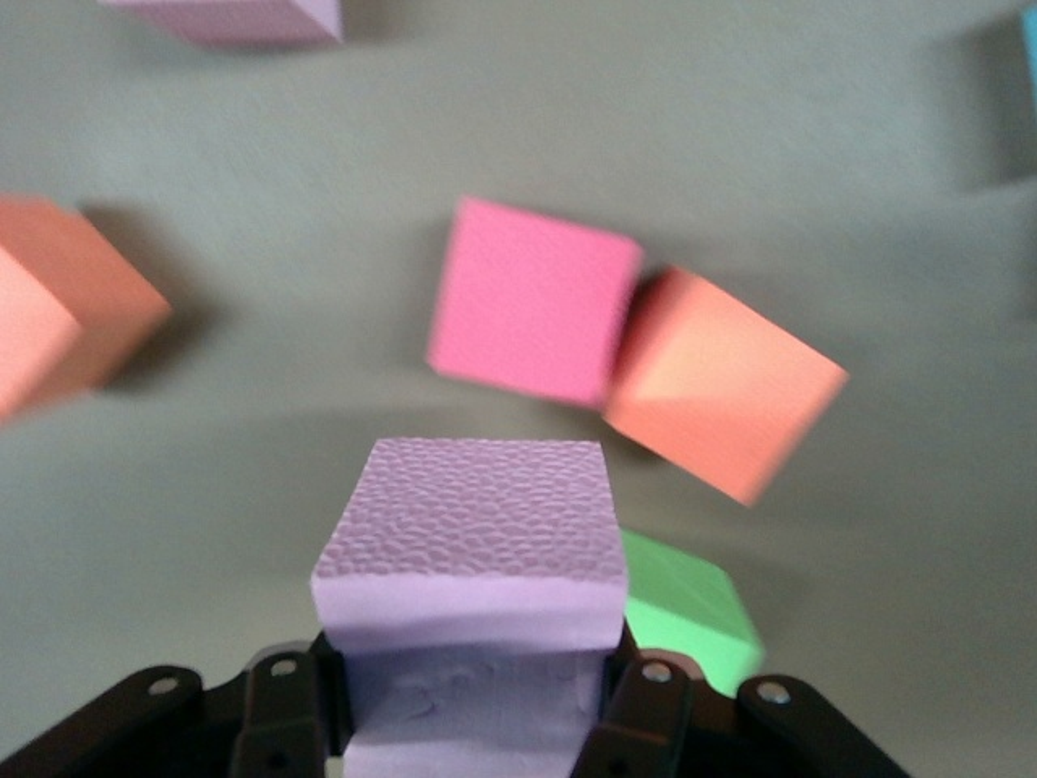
### Which vertical line of a 3x3 composition grid lies closer to the orange block at <718, 389>: right or left?
Right.

### If I tell you to grab whichever is farther left in the image, which do you take, the orange block at <718, 389> or the lilac block at <465, 542>?
The lilac block.

### If the green block at <686, 608> and the lilac block at <465, 542> swapped places, would the green block at <686, 608> end up farther from the camera than it is now?
No.

### Which way does the green block at <686, 608> slide in the picture if it's pulled toward the lilac block at <465, 542>, right or left?
Left.

### Switching sharp focus from the lilac block at <465, 542> to the orange block at <718, 389>, should the focus distance move farther or nearer?
Farther.

